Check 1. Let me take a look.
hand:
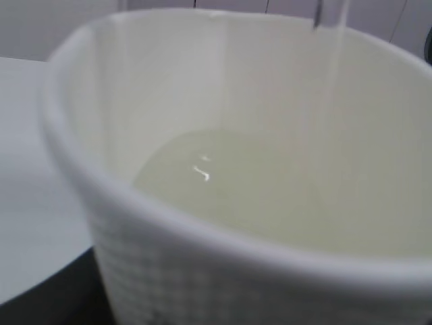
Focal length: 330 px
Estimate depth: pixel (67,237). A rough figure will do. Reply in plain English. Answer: Roughly 10 in.
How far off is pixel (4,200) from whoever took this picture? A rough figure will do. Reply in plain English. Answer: Pixel (4,200) sits about 11 in away.
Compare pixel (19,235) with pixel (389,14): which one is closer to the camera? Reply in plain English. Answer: Pixel (19,235) is closer.
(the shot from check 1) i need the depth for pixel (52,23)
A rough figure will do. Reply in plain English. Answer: Approximately 22 in.
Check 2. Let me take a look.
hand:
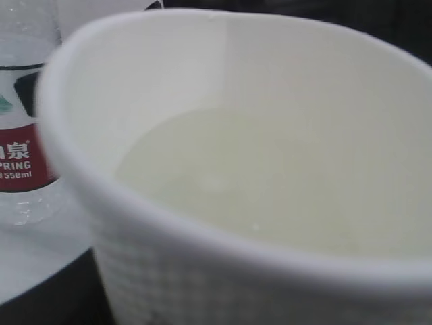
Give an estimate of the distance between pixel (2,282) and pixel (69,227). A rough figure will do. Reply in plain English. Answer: Just about 2 in.
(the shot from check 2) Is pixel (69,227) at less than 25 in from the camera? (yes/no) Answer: yes
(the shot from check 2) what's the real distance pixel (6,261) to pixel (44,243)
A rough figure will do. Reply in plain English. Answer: Straight line: 1 in.
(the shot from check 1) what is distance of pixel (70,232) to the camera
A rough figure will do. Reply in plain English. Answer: The camera is 10 in from pixel (70,232).
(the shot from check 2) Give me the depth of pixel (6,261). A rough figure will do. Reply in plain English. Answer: 9 in or so.
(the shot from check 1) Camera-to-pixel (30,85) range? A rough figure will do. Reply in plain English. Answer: Its depth is about 18 in.
